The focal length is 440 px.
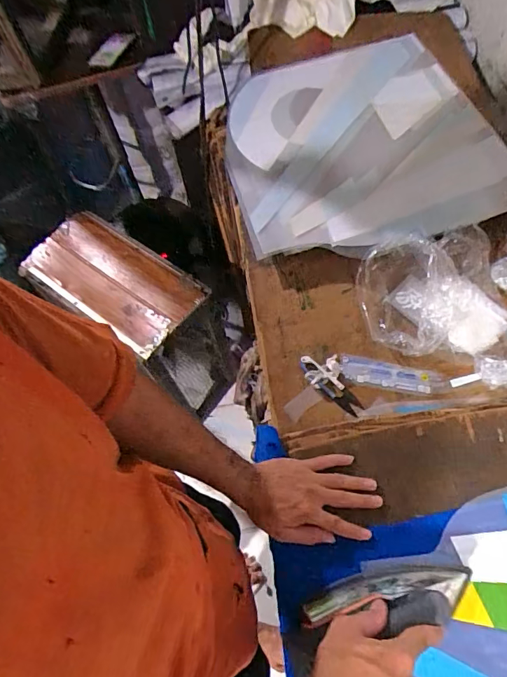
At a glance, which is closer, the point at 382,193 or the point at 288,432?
the point at 288,432

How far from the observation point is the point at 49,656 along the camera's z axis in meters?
0.232

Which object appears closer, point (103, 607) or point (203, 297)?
point (103, 607)

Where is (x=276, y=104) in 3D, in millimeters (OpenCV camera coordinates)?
(47, -471, 892)

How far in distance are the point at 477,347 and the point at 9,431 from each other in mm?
677

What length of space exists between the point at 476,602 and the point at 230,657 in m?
0.297

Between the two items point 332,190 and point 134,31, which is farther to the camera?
point 134,31

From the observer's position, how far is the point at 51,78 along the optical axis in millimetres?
1123

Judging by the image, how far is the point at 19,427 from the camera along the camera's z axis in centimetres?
26.2

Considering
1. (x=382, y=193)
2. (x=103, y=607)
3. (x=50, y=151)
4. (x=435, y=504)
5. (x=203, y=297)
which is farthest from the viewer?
(x=50, y=151)

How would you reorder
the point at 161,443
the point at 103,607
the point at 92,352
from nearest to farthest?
the point at 103,607
the point at 92,352
the point at 161,443

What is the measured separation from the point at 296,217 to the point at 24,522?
2.131ft

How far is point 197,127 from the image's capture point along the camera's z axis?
1.059 metres

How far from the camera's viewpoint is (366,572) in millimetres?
545

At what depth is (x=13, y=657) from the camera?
214mm

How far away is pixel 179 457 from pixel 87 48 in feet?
4.003

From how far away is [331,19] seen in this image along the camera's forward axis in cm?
96.6

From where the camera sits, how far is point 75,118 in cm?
150.4

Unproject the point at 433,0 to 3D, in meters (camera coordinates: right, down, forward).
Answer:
(0.436, -0.817, 1.073)

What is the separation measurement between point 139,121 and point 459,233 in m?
1.408

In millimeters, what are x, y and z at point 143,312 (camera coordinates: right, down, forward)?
(-260, -62, 1047)

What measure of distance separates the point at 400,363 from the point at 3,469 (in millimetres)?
595

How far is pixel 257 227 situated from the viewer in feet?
2.555
